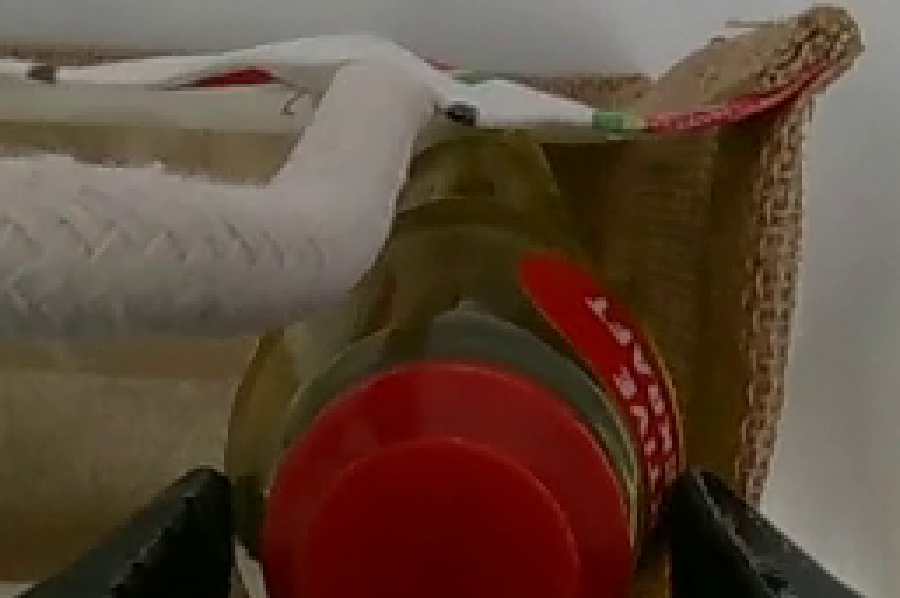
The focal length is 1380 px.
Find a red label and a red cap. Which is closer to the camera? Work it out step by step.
Red label: at (569, 295), depth ≈ 13.9 cm
Red cap: at (446, 522), depth ≈ 10.2 cm
Depths: 10.2 < 13.9
Answer: red cap
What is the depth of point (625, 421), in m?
0.13
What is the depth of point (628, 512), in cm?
10.9
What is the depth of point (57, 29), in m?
0.30
